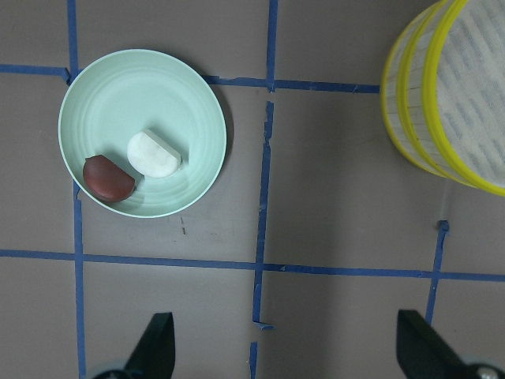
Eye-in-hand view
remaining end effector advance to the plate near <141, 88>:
0.30 m
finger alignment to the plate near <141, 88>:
0.15 m left, 0.15 m up
